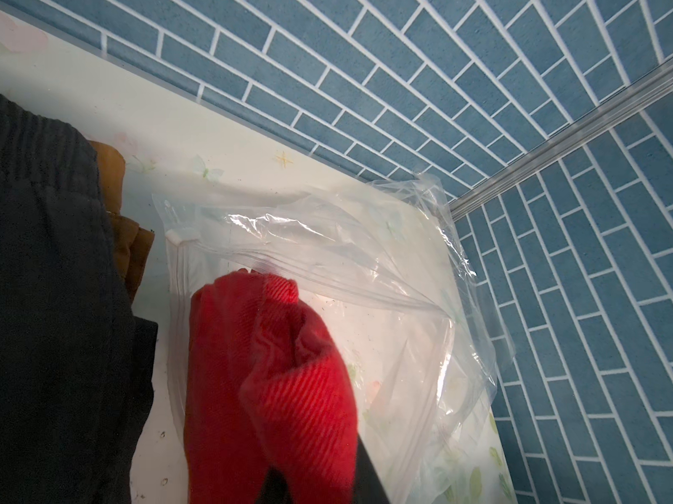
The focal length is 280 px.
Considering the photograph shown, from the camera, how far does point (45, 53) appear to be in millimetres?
317

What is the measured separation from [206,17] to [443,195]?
599 mm

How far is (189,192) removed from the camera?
1.167ft

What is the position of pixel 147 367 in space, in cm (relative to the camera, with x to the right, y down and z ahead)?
(-11.0, 6.3, 15.4)

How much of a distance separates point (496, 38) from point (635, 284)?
0.44 metres

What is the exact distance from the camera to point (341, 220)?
517 mm

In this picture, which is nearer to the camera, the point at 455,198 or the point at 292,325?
the point at 292,325

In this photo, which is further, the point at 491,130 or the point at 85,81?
the point at 491,130

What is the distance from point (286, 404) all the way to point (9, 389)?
0.12 metres

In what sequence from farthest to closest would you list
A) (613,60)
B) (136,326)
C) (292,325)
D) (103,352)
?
1. (613,60)
2. (136,326)
3. (103,352)
4. (292,325)

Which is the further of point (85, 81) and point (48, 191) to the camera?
point (85, 81)

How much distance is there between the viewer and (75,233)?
13.1 cm

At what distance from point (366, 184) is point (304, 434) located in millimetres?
593

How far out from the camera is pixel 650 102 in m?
0.55

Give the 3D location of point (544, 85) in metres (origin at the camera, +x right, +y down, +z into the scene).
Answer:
(0.353, -0.265, 0.527)

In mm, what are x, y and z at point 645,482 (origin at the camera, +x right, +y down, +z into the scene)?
(479, 335, 449)

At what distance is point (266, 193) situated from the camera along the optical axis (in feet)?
1.42

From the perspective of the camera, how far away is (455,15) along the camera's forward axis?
1.352ft

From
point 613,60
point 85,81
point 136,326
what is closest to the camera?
point 136,326

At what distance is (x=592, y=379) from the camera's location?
523 millimetres

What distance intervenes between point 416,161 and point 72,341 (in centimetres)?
63.6

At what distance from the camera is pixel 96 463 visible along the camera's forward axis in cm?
11.0
